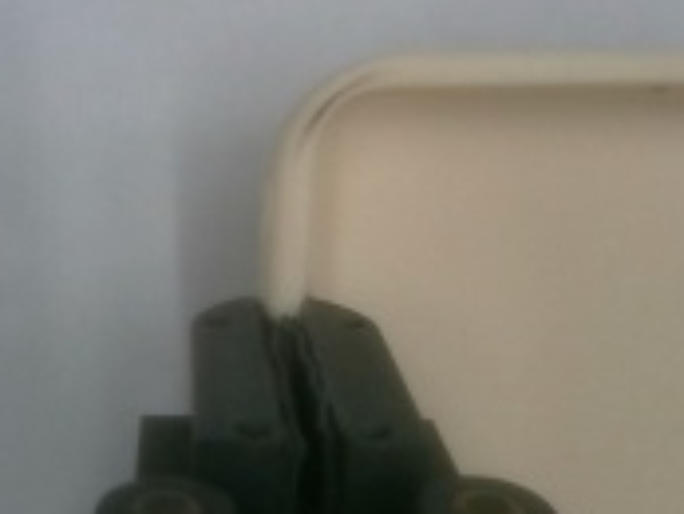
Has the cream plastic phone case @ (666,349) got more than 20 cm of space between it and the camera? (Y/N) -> N
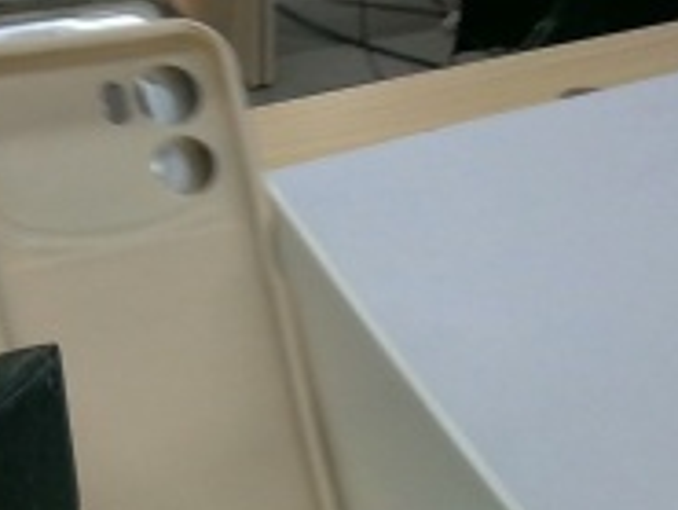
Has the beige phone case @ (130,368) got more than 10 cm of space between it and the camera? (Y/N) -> Y
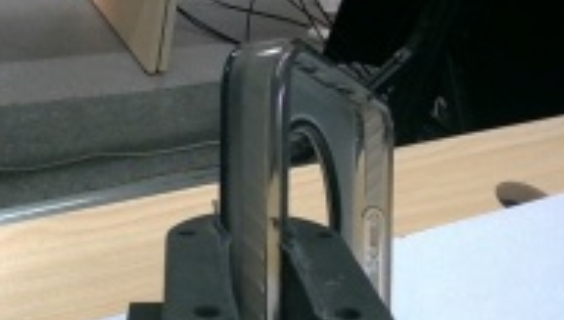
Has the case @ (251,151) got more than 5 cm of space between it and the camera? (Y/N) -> Y
